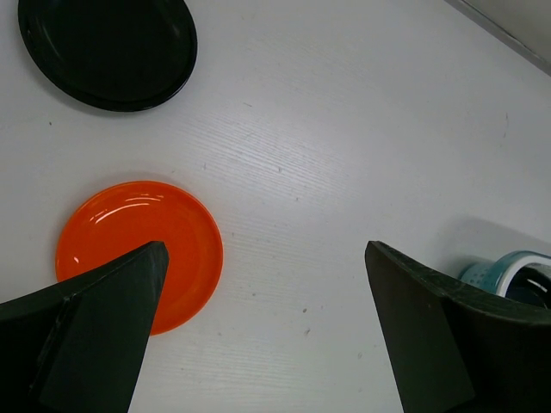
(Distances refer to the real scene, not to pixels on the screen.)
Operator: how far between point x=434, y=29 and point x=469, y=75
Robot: ~3.7 inches
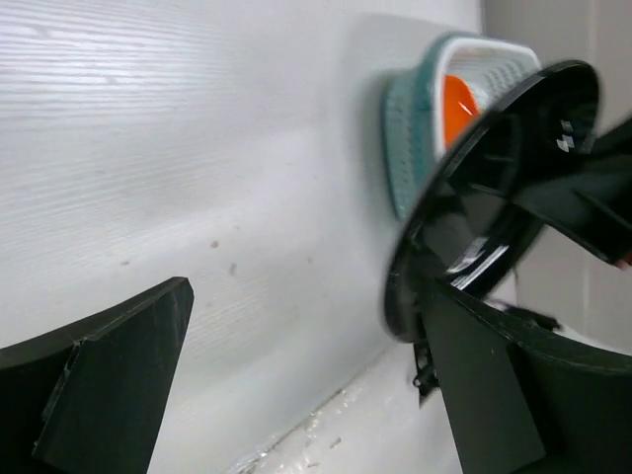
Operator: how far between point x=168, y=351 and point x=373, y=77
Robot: ~16.0 inches
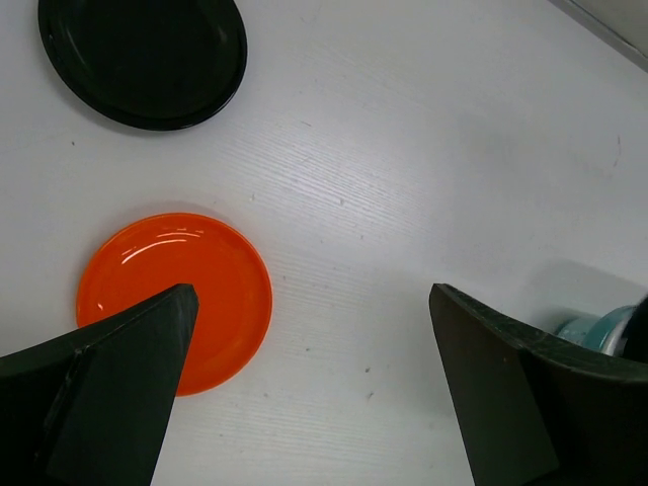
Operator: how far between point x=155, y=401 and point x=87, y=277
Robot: ~9.2 inches
